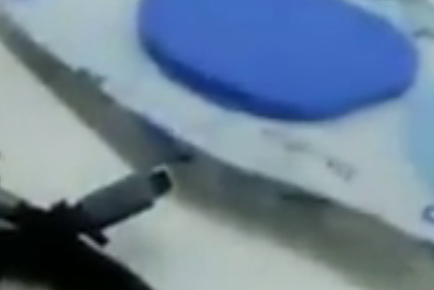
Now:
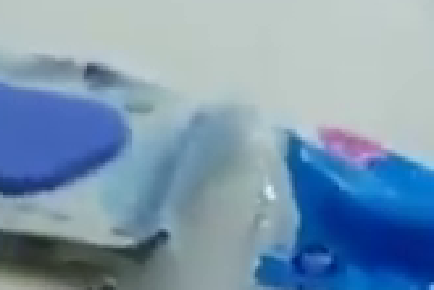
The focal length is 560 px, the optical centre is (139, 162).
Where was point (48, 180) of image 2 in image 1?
[316, 111]
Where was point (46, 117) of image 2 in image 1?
[312, 17]
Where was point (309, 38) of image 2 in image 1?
out of view
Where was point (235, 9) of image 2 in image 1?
out of view
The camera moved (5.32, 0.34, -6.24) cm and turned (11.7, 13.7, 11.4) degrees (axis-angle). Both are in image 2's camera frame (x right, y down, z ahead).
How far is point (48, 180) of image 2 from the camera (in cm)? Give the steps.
In image 1: (316, 111)
Lens distortion: too large to triangulate
Depth by eye: about 23.8 cm
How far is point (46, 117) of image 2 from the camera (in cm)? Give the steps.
In image 1: (312, 17)
Lens distortion: too large to triangulate
Depth by eye: about 27.2 cm
